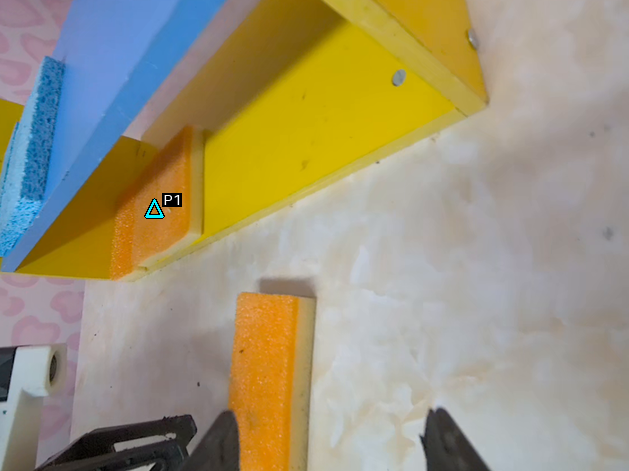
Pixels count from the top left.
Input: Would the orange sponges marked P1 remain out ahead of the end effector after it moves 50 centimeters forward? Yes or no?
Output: No
